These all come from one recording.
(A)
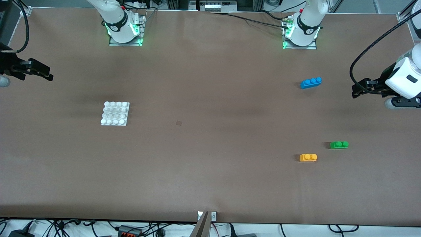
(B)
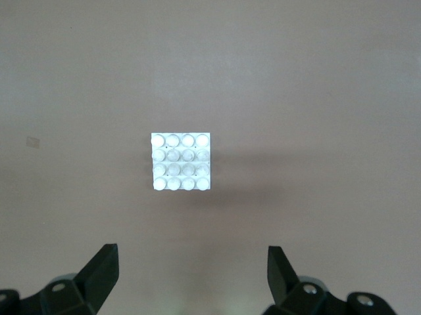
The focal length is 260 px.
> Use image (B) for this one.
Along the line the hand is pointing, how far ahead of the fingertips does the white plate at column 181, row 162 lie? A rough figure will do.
0.40 metres in the pointing direction.
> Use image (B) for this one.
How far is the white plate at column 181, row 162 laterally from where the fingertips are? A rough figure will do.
Looks like 0.05 metres to the left.
